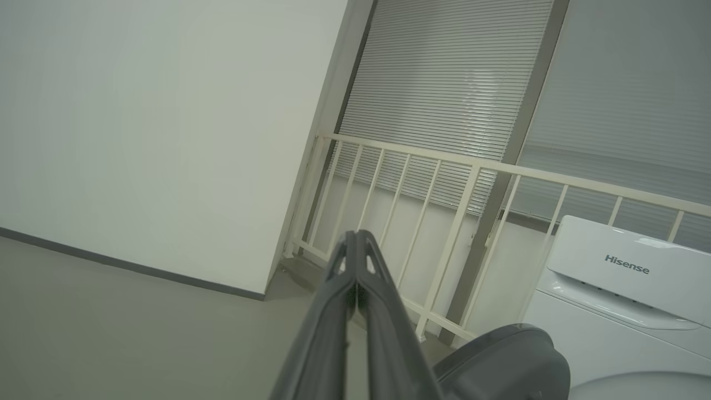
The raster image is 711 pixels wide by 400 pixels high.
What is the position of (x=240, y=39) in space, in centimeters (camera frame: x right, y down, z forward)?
(-63.8, -85.6, 151.8)

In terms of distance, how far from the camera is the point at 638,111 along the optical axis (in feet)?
3.851

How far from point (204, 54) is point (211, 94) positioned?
219 millimetres

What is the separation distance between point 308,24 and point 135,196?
1.389 metres

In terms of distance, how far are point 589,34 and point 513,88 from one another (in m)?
0.412

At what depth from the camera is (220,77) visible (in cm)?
152.3

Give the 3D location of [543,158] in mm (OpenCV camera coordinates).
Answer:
(962, -169, 1369)

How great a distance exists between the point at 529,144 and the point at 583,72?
427mm

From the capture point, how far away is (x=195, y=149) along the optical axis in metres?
1.531

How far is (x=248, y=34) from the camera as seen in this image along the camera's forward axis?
1523 mm

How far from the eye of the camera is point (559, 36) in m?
1.398

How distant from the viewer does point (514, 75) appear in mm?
1506

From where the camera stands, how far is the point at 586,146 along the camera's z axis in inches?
50.03

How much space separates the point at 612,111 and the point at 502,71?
1.877 ft

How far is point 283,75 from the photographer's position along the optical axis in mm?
1571

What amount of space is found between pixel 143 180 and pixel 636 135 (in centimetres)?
247.5

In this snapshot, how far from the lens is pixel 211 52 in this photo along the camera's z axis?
4.918 ft

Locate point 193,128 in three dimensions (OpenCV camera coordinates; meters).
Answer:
(-0.904, -0.353, 1.525)
